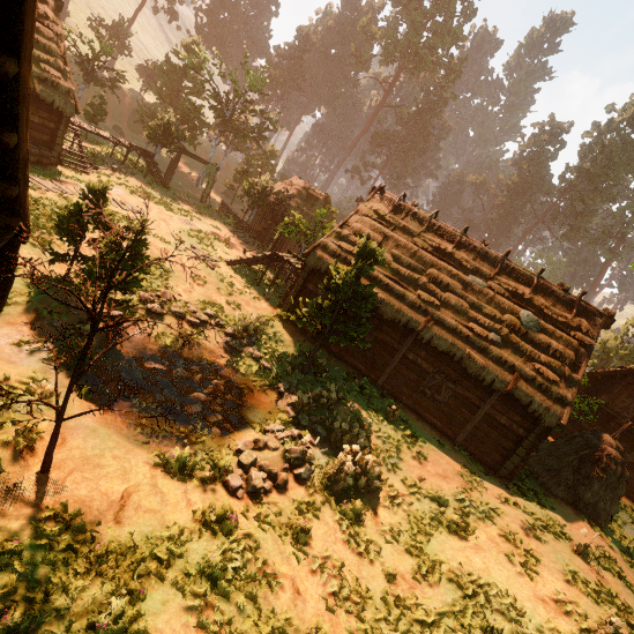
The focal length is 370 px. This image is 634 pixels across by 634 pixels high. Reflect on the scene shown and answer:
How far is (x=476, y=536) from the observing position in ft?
34.2

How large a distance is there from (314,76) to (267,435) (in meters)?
73.5

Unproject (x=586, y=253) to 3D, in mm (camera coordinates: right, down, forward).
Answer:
(53457, -12633, 73601)

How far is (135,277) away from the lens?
1127 centimetres

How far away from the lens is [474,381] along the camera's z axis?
15.3 metres

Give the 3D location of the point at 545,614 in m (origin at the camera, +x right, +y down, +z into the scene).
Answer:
(5.11, 6.66, 8.34)

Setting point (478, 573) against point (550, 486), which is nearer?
point (478, 573)

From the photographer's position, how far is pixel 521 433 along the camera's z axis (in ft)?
48.6

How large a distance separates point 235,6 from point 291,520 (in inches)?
2964

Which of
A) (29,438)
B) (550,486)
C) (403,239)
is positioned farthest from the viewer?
(403,239)

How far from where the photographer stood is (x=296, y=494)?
10052 mm

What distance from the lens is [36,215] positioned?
1438 cm

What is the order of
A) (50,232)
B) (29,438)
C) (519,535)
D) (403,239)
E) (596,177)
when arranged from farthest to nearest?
(596,177) → (403,239) → (50,232) → (519,535) → (29,438)

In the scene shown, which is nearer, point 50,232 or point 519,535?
point 519,535

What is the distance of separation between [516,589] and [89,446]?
10.4m

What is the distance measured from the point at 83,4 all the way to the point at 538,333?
90.3 m

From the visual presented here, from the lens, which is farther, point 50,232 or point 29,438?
point 50,232

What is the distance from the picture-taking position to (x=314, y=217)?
33.4m

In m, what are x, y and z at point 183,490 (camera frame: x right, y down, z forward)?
(-2.99, 3.86, 8.26)

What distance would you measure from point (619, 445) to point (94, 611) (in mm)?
17942

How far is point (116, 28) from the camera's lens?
152 ft

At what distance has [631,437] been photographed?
23.1m

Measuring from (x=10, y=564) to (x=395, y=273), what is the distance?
1522cm
